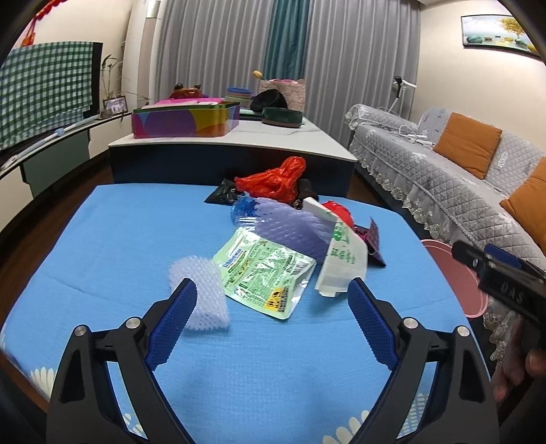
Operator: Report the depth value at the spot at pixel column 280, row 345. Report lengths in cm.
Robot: 18.2 cm
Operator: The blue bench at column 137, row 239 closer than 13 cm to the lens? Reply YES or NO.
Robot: NO
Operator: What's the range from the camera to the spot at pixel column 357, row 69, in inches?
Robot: 65.6 in
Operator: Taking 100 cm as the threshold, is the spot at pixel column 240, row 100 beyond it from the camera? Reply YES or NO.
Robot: NO
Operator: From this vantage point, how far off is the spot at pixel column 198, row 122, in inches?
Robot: 15.5 in
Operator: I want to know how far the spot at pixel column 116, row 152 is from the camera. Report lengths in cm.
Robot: 38.1 cm
